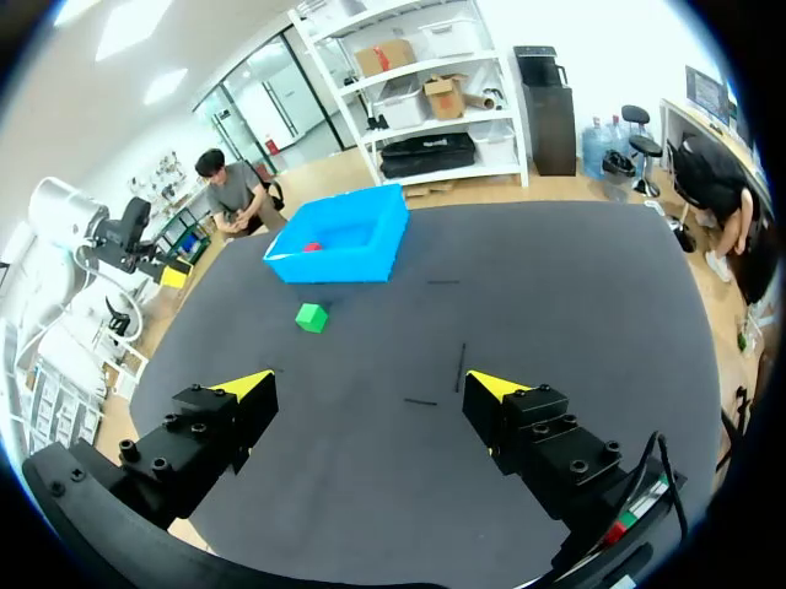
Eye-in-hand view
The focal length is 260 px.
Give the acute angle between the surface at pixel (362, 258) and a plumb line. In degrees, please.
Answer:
3
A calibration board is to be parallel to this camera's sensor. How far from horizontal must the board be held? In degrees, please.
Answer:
43
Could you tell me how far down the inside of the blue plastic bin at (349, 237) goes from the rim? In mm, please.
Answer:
71
